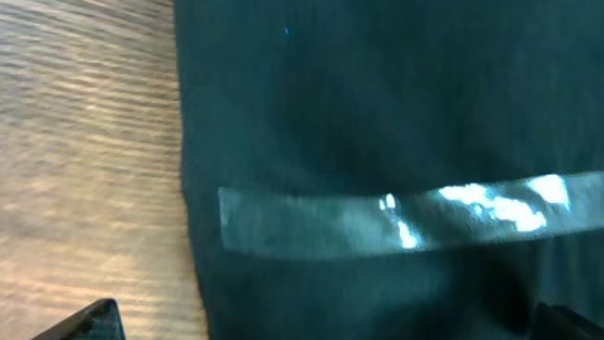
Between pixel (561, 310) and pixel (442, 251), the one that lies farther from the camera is pixel (442, 251).
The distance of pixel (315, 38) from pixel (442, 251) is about 5.8 cm.
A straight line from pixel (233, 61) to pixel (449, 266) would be 7.0 cm long.
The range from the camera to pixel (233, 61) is 11.3 cm.
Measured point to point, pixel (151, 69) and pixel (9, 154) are 4.0 cm apart.
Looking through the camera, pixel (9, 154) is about 12.2 cm away.
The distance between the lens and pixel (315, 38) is 10.9 cm.
